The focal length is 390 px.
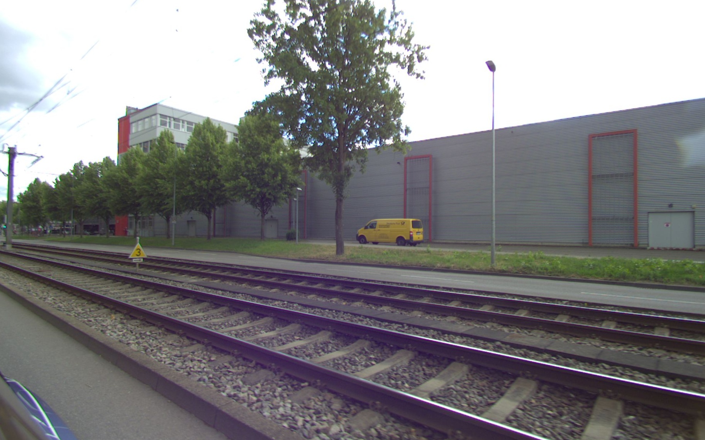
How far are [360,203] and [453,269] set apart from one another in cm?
2305

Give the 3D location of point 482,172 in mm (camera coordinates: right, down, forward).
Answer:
(10553, -3760, 31552)

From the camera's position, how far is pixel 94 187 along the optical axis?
57.8 m

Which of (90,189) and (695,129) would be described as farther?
(90,189)

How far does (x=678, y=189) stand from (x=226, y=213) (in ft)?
153

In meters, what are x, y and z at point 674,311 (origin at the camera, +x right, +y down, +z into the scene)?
(6.25, 1.72, 7.58)

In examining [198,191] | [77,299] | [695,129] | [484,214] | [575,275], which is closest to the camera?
[77,299]

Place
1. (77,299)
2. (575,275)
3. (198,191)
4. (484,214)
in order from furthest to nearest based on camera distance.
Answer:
(198,191) → (484,214) → (575,275) → (77,299)

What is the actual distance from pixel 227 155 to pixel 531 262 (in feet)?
98.1

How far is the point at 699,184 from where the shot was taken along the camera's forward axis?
77.7 feet

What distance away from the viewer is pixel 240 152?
1468 inches

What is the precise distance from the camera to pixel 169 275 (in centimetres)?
1295

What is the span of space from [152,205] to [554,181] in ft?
142

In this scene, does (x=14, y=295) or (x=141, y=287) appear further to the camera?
(x=141, y=287)

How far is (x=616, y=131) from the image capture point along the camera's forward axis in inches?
1034

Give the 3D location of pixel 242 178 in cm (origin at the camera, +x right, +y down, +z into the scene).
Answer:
(-1053, -386, 3670)

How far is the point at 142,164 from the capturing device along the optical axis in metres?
47.8

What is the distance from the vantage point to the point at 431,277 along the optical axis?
47.7 ft

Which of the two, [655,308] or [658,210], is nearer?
[655,308]

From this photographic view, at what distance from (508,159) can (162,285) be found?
89.7ft

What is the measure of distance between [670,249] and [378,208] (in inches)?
861

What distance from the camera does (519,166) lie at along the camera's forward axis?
98.0ft

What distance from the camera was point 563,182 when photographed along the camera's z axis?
2802 centimetres
